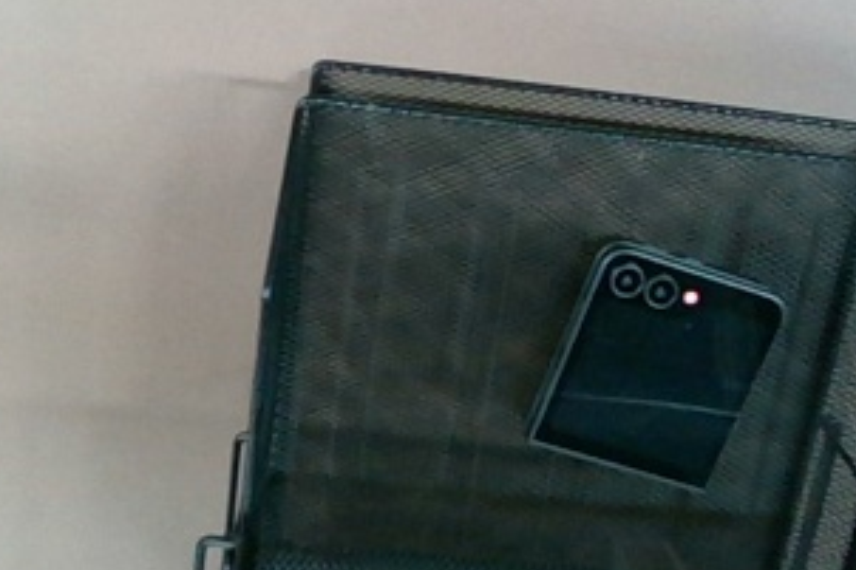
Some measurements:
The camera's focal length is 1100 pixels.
By my estimate, the basket at pixel (398, 333) is 47.9 cm from the camera.
The small black phone at pixel (650, 361) appears at a camera distance of 40.7 cm.
distance from the basket at pixel (398, 333) to the small black phone at pixel (650, 361) is roughly 11.7 cm
